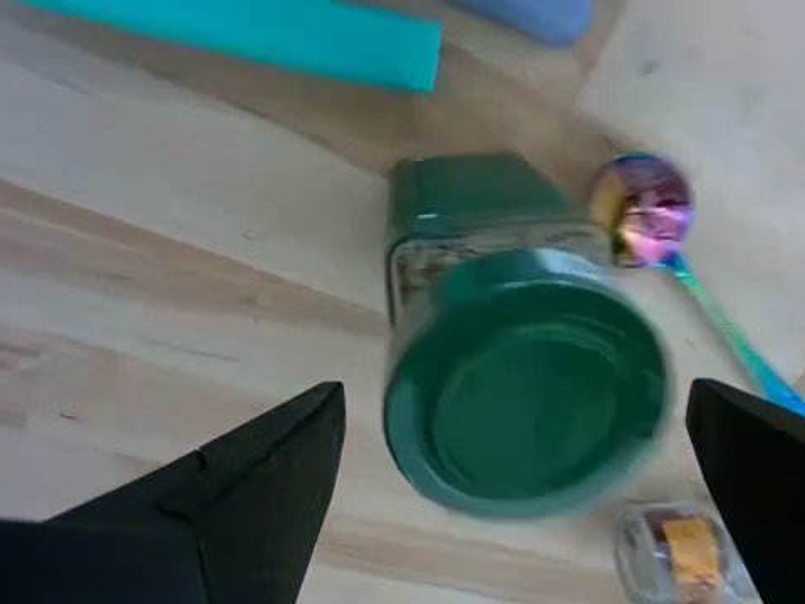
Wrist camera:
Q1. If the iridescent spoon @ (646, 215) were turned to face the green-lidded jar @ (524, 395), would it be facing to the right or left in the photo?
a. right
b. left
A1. b.

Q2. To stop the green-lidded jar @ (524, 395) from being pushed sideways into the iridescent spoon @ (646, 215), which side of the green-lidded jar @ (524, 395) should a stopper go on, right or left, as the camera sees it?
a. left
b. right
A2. b.

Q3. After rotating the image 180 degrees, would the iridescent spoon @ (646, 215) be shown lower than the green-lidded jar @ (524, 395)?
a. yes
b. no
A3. a.

